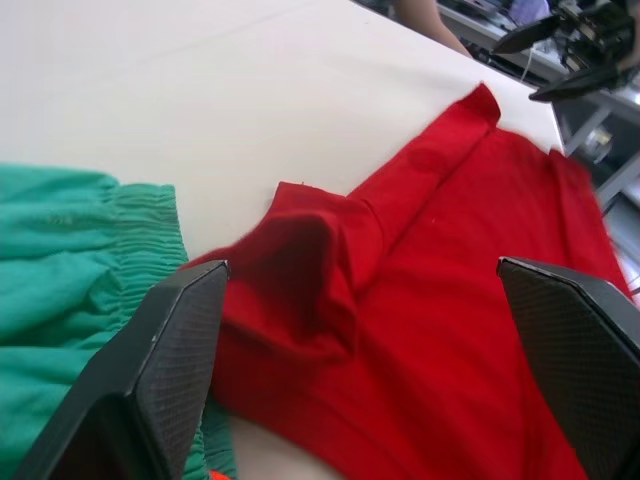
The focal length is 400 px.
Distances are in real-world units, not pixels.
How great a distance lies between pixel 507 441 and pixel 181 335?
148 mm

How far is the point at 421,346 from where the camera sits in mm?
183

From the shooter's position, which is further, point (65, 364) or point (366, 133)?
point (366, 133)

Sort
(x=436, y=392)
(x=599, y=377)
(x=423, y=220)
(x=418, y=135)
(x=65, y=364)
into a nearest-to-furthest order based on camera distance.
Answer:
(x=599, y=377), (x=65, y=364), (x=436, y=392), (x=423, y=220), (x=418, y=135)

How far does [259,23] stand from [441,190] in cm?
27.6

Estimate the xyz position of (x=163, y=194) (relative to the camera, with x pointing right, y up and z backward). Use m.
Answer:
(-0.070, 0.020, -0.174)

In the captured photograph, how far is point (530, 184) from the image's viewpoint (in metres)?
0.335

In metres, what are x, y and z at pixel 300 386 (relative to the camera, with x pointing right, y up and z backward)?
(-0.007, -0.053, -0.142)

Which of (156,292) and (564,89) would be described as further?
(564,89)

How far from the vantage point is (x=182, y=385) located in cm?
6.9

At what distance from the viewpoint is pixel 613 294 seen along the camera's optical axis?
0.231ft

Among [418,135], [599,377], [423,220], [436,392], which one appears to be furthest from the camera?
[418,135]

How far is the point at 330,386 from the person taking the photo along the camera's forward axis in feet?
0.485

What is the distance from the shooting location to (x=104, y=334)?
13.1 cm

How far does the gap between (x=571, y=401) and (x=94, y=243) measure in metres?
0.158

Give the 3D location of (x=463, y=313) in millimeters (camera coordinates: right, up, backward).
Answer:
(70, -36, -191)

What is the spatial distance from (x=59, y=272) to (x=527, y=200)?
1.038 feet

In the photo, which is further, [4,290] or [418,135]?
[418,135]

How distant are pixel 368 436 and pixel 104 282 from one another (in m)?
0.111

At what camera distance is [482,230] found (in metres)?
0.257

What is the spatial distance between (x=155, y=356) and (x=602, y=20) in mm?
469

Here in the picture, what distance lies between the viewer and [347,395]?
0.492 feet

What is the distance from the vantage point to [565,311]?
0.074 meters
